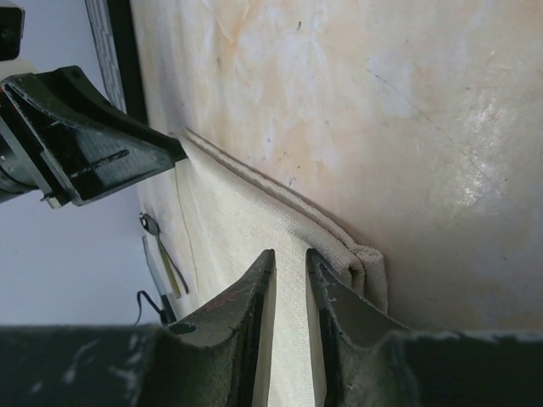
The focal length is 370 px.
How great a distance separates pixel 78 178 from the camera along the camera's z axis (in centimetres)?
28.8

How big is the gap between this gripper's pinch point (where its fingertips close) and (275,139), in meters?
0.05

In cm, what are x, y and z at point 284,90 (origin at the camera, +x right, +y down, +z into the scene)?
(0.6, -4.6, 14.8)

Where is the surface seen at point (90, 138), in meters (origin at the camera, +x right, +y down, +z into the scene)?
(-0.132, -0.048, 0.279)

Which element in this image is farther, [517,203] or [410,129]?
[410,129]

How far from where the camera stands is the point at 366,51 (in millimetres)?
102

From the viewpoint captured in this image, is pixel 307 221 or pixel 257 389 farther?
pixel 307 221

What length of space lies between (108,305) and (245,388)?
952mm

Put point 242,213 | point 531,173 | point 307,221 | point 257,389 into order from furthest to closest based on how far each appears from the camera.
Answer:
point 242,213 → point 307,221 → point 257,389 → point 531,173

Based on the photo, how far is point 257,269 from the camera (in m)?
0.12

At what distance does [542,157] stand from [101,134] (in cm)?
27.1

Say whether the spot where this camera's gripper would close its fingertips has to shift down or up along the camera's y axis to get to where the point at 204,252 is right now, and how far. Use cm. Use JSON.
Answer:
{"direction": "down", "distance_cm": 2.2}

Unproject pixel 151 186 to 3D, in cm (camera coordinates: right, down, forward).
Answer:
(-17.7, -2.6, 56.0)

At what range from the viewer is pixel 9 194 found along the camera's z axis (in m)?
0.34

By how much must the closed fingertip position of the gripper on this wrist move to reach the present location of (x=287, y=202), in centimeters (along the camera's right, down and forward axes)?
(-0.1, -2.2, 1.8)

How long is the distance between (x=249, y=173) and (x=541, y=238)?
0.491 feet

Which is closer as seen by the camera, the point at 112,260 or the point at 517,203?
the point at 517,203

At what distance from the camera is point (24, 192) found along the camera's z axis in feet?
1.09

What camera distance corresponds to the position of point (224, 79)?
20.5cm

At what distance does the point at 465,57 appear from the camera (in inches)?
2.96

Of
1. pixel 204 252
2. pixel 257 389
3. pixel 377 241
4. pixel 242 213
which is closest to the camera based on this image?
pixel 257 389

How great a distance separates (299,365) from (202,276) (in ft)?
0.66

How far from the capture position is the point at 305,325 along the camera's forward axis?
168 mm

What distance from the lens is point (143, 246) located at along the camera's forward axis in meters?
0.89

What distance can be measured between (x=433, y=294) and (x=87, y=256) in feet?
2.87

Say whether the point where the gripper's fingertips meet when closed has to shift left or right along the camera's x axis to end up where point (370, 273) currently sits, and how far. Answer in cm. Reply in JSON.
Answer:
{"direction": "right", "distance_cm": 2.3}

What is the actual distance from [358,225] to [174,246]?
40.8 cm
